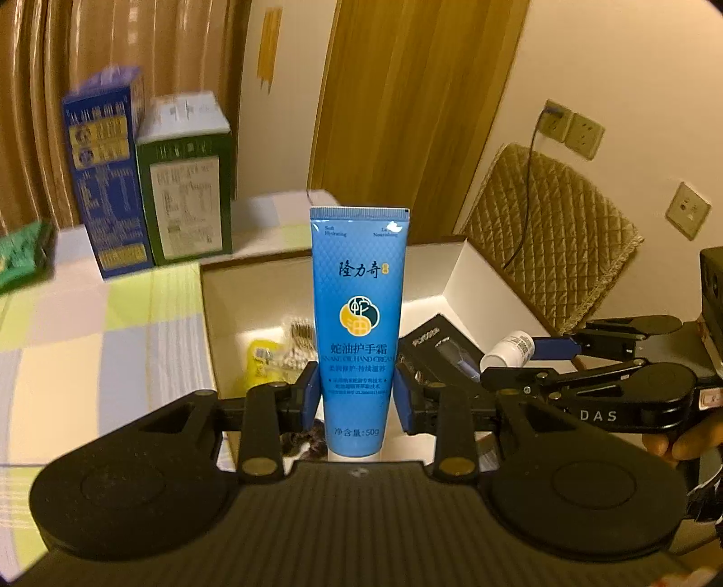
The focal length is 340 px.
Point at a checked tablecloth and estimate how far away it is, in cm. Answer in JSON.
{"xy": [91, 325], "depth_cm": 34.1}
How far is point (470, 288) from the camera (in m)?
0.45
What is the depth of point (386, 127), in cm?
65.9
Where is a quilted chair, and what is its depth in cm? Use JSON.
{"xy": [551, 235], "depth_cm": 66.2}
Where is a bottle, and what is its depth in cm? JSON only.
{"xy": [509, 355], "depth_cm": 21.4}
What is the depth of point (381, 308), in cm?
12.3
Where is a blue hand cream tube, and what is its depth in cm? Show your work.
Position in the image: (359, 316)
Endpoints: (316, 331), (398, 331)
Span in the image = 398 - 316 = 82 px
Actual span ≈ 3.1 cm
Distance = focal length × actual span / span in the image = 340 × 3.1 / 82 = 12.9 cm
